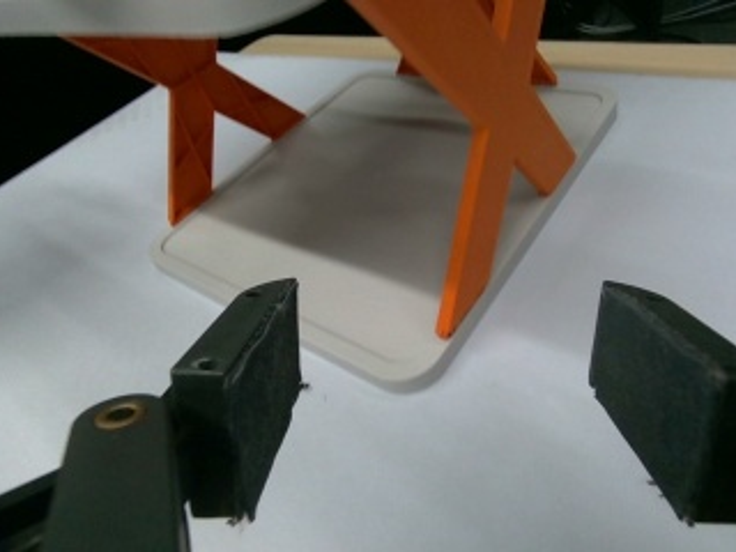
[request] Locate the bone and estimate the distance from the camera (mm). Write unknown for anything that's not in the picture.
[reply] unknown
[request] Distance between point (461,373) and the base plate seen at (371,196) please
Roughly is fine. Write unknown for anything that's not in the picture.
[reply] Approx. 145mm
